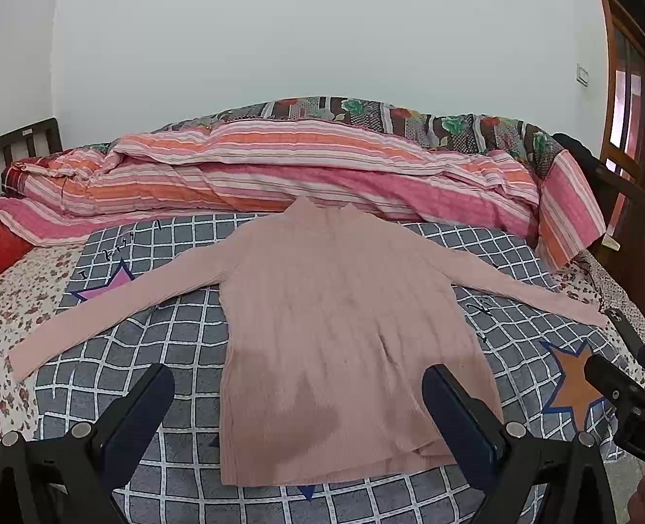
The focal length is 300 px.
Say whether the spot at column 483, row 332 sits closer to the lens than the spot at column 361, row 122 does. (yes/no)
yes
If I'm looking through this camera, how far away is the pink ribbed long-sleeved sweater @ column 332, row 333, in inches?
13.6
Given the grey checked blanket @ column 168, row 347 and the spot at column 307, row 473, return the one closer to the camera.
spot at column 307, row 473
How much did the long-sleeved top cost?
The photo can't tell us its price.
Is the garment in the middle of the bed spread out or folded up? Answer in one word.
Spread
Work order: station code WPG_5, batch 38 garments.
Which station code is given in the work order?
Station code WPG_5
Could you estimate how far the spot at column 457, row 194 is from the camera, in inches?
24.4
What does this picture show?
A pink long-sleeved top is laid out on a grey checked cloth on a bed, with striped and patterned bedding behind it and black gripper jaws at the lower edges.
